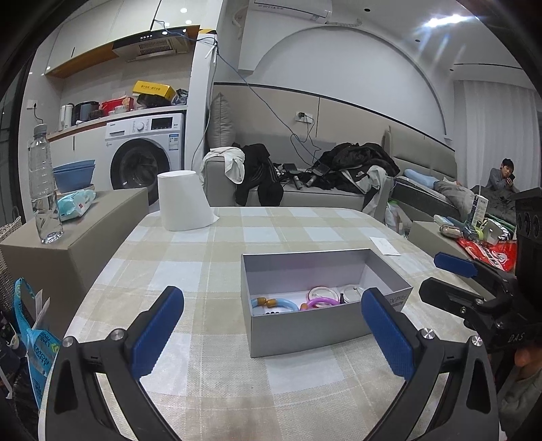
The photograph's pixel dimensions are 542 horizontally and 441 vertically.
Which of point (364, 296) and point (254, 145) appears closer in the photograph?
point (364, 296)

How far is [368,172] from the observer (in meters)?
1.36

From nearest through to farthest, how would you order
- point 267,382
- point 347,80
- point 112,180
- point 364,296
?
point 364,296, point 267,382, point 112,180, point 347,80

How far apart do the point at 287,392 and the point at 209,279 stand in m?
0.19

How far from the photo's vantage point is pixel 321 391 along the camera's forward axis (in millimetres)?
143

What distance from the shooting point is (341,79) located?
5.403 ft

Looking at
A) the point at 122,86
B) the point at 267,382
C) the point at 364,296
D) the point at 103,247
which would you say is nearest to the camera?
the point at 364,296

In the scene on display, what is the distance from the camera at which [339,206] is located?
136.2 cm

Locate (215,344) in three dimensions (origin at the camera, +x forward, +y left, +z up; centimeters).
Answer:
(18.6, 5.7, -11.5)

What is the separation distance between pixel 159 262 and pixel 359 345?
1.029ft

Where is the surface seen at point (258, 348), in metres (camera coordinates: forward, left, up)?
(0.170, 0.012, -0.107)

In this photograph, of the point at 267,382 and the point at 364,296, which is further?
the point at 267,382

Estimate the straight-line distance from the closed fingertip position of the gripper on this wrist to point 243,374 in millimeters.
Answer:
102

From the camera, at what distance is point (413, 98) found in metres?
1.83

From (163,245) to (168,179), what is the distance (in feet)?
0.43

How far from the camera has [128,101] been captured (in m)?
1.23

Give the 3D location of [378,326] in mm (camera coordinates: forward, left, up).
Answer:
(82, -51, -45)

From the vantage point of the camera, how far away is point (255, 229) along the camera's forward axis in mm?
463

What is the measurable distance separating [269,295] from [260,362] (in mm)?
98

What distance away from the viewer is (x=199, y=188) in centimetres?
44.7

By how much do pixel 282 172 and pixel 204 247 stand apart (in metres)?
1.15

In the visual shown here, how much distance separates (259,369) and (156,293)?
0.546ft

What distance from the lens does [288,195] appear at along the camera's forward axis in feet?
4.10

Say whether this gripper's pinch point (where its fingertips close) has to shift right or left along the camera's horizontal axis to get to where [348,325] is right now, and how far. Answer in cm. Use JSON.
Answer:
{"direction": "right", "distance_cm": 7.7}

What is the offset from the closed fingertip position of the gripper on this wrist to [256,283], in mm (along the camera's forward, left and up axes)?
(116, 17, -27)

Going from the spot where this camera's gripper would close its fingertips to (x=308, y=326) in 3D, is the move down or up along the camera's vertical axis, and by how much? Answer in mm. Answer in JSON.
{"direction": "down", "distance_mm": 47}

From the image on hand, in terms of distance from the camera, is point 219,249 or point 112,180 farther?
point 112,180
